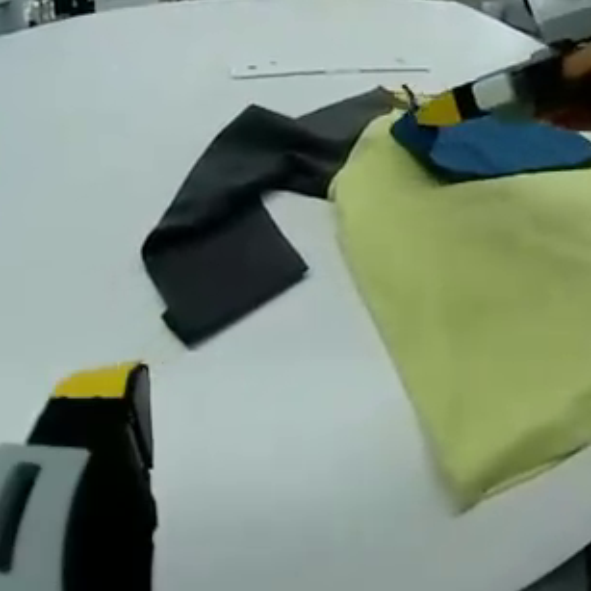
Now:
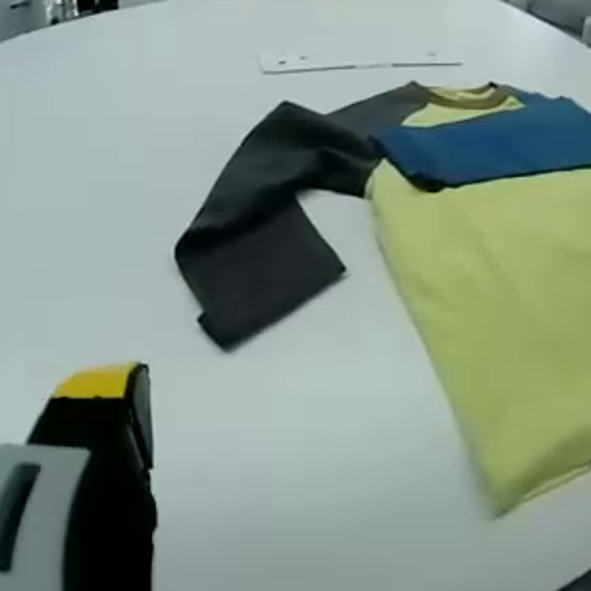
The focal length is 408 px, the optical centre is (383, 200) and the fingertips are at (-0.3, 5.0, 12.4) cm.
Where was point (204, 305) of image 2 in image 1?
[169, 302]
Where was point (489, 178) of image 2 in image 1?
[454, 180]
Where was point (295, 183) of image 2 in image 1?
[260, 185]
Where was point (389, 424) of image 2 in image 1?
[351, 420]
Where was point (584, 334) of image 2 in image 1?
[544, 333]
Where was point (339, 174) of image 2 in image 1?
[304, 176]
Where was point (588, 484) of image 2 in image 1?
[549, 481]
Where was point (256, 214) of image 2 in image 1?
[222, 214]
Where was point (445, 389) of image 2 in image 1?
[406, 387]
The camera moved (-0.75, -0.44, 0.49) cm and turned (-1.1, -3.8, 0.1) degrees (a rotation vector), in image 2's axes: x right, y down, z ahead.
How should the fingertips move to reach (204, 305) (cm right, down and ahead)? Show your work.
Same point in image 1: (169, 302)
Lens distortion: too large to triangulate
Estimated depth ≈ 22.2 cm
Right of the camera ≈ -10.7 cm
Down from the camera ≈ 6.3 cm
Offset = (right, down, depth) - fingertips = (-10.7, 6.3, 22.2) - (-0.3, 5.0, 12.4) = (-10.4, 1.3, 9.8) cm
Between the fingers? no
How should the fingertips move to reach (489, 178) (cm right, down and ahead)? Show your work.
Same point in image 1: (454, 180)
Lens distortion: small
Corrected for the turn = (454, 180) rotated by (1.1, 3.8, -0.1) degrees = (482, 172)
Disparity in x = 482 - 489 = -7 px, too small to triangulate
Estimated depth ≈ 34.5 cm
Right of the camera ≈ 9.3 cm
Down from the camera ≈ -1.9 cm
Offset = (right, down, depth) - fingertips = (9.3, -1.9, 34.5) - (-0.3, 5.0, 12.4) = (9.6, -6.9, 22.1) cm
Between the fingers? no
